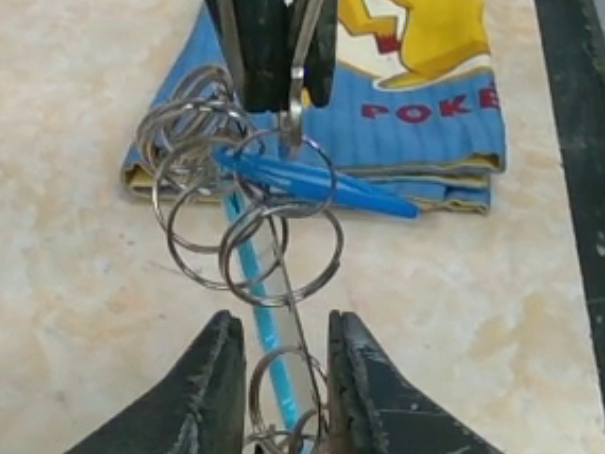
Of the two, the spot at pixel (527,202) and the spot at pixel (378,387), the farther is the spot at pixel (527,202).
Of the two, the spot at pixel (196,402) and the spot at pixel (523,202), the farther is the spot at pixel (523,202).
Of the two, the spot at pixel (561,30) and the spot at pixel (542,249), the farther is the spot at pixel (561,30).
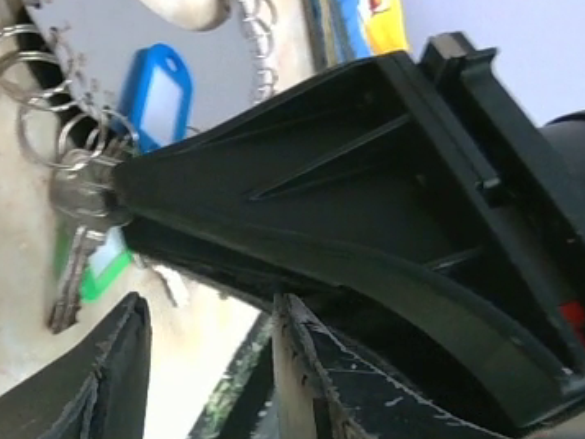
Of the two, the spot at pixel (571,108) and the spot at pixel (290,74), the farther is the spot at pixel (571,108).
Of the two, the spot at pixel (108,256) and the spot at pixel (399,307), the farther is the spot at pixel (108,256).
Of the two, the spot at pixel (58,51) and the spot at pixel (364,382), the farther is the spot at pixel (58,51).
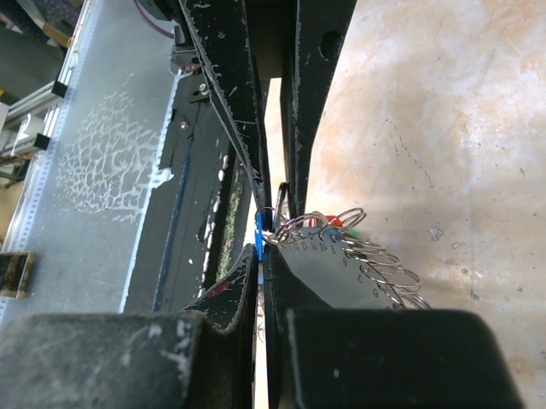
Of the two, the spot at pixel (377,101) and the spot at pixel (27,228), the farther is the spot at pixel (27,228).
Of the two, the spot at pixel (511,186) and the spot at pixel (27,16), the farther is the spot at pixel (27,16).
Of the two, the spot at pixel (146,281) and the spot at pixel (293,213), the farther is the spot at pixel (146,281).
